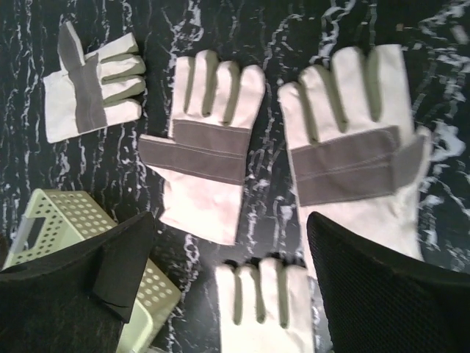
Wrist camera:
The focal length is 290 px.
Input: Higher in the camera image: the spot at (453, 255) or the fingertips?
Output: the fingertips
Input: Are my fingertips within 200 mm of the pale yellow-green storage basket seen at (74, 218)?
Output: no
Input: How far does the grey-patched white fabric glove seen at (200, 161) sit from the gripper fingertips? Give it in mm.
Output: 265
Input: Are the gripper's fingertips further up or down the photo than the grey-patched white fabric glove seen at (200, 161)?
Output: down
